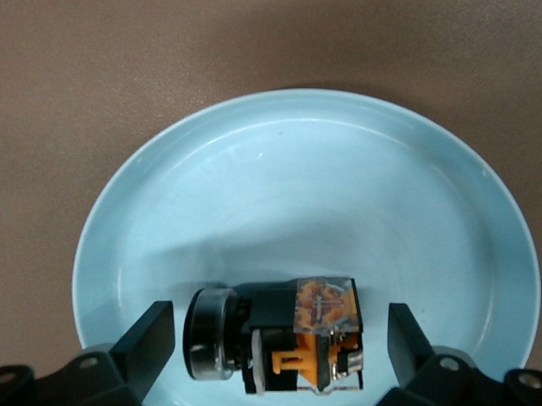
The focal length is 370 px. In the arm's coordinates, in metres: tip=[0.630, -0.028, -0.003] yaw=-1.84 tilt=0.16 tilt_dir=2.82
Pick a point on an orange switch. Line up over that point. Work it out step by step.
Orange switch: at (301, 337)
Where the gripper would land: (280, 322)
Offset right in the picture ≈ 0.010 m
Offset up in the picture ≈ 0.015 m, ignoring height (the point only appears below the landing spot because of the viewpoint)
Picture right, in the arm's axes = (cos(yaw), sin(yaw)) = (cos(-1.84), sin(-1.84)) = (-0.266, -0.964)
Picture up, in the arm's axes = (-sin(yaw), cos(yaw)) = (0.964, -0.266)
Move = offset right × picture right + offset up × picture up = 0.010 × (-0.266, -0.964) + 0.015 × (0.964, -0.266) = (0.012, -0.014) m
New position = tip + move = (0.630, -0.028) + (0.012, -0.014) = (0.642, -0.042) m
Distance to move = √(0.012² + (-0.014)²) = 0.018 m
Lined up before the move (within 0.02 m)? 0.018 < 0.02, so yes
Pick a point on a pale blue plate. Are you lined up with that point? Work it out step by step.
Pale blue plate: at (310, 172)
Where the gripper would land: (280, 322)
Offset right in the picture ≈ 0.015 m
Offset up in the picture ≈ 0.070 m
Picture right, in the arm's axes = (cos(yaw), sin(yaw)) = (cos(-1.84), sin(-1.84)) = (-0.266, -0.964)
Picture up, in the arm's axes = (-sin(yaw), cos(yaw)) = (0.964, -0.266)
Move = offset right × picture right + offset up × picture up = 0.015 × (-0.266, -0.964) + 0.070 × (0.964, -0.266) = (0.063, -0.033) m
New position = tip + move = (0.630, -0.028) + (0.063, -0.033) = (0.693, -0.061) m
Distance to move = √(0.063² + (-0.033)²) = 0.071 m
Lined up (within 0.02 m)? 0.071 ≥ 0.02, so no
